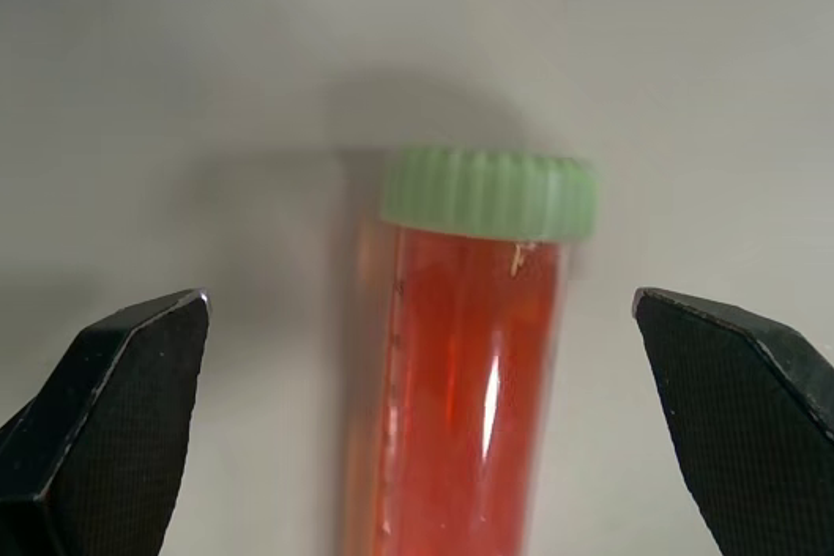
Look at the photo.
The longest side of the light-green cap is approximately 36 mm.
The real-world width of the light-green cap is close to 13 mm.
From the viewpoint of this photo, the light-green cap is 97 mm away.
